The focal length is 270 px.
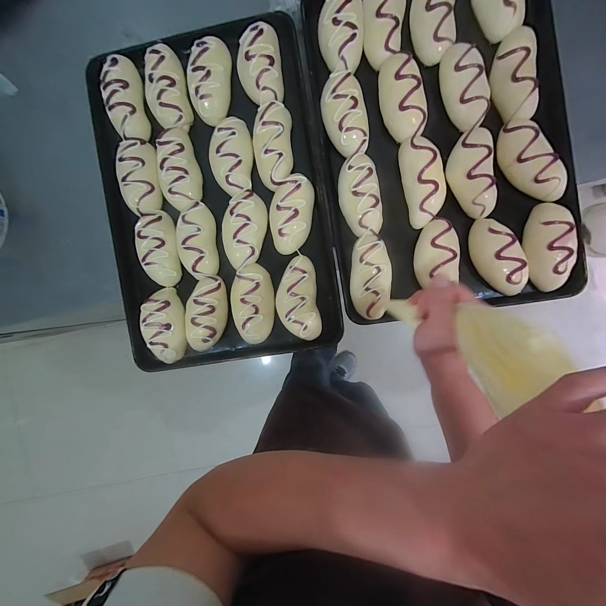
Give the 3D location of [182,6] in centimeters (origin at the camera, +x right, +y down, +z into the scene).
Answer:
(-24.7, -60.8, 56.0)

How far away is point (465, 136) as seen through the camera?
469 mm

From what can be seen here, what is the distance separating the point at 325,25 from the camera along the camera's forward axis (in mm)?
465

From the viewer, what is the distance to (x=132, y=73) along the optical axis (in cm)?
49.4

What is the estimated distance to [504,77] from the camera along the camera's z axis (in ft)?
1.478

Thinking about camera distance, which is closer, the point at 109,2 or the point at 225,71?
the point at 225,71

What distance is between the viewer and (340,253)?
0.492 m

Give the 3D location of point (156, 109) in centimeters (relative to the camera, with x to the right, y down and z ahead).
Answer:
(-26.6, -35.2, 49.8)

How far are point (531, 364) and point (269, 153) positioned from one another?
471mm

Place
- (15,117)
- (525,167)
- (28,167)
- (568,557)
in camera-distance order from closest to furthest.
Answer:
(568,557) < (525,167) < (15,117) < (28,167)

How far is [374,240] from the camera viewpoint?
0.474m

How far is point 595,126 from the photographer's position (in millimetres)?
488

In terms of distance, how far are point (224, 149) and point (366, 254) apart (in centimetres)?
30.6

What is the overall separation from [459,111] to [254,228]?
0.401 m

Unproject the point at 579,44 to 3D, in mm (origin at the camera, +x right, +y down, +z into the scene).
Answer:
(482, -451, 478)

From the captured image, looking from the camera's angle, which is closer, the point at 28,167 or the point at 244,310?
the point at 244,310

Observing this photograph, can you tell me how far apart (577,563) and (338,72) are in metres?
0.630

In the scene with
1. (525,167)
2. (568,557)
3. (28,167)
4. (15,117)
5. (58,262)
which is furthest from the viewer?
(58,262)

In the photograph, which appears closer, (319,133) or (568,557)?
(568,557)

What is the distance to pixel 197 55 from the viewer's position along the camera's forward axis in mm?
477

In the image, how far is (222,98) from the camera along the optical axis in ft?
1.629

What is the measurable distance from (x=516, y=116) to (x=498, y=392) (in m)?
0.506

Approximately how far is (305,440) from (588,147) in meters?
0.744
